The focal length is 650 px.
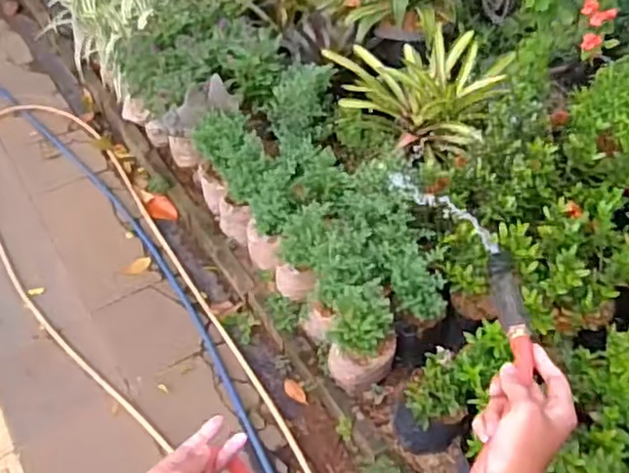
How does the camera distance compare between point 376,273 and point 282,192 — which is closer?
point 376,273

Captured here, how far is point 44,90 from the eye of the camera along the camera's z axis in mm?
2546

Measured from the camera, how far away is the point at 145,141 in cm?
221.3

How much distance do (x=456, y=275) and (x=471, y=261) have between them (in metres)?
0.049

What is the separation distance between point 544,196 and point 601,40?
1.334 feet

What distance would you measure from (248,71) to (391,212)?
75.4 cm

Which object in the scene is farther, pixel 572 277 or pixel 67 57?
pixel 67 57

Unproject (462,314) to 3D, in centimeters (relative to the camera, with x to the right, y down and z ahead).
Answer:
(35.4, 18.6, 156.1)

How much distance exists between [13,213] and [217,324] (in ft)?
2.620

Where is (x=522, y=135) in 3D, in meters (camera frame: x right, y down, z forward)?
(0.522, -0.254, 1.640)

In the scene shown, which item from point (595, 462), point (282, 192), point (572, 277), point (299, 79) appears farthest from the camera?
point (299, 79)

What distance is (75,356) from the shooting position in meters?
1.712

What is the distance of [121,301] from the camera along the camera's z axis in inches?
72.76

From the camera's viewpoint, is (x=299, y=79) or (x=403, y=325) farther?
(x=299, y=79)

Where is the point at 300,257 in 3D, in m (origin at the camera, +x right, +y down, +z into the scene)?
(-0.036, 0.053, 1.635)

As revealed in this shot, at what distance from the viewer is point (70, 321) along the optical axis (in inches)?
70.79

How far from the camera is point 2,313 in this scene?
1.800 metres

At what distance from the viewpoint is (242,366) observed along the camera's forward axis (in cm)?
172.5

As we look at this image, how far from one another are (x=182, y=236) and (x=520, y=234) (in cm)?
104.0

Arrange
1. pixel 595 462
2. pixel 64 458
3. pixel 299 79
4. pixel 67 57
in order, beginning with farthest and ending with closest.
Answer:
pixel 67 57
pixel 299 79
pixel 64 458
pixel 595 462

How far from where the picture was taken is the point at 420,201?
1.597m

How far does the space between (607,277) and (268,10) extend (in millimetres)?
1494

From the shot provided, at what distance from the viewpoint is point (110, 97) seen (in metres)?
2.365
